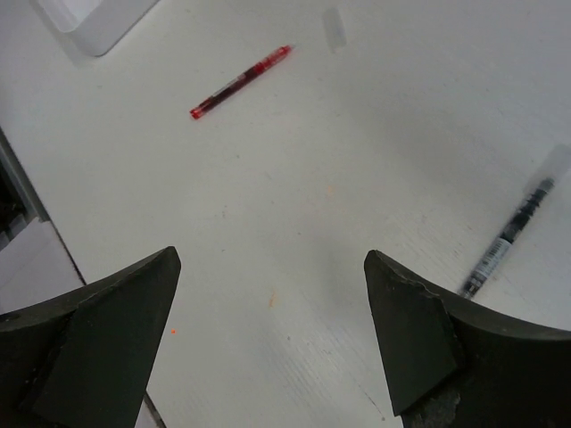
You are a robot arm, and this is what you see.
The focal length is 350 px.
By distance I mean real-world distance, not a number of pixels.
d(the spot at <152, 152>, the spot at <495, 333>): 35.5 centimeters.
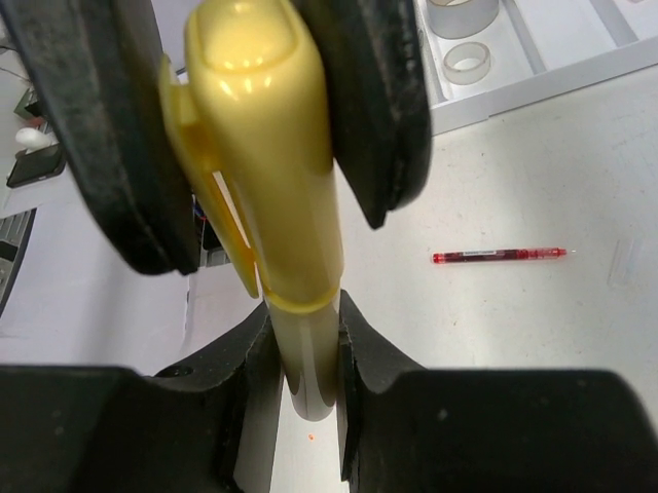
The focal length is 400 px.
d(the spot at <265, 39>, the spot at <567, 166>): 42.7 centimeters.
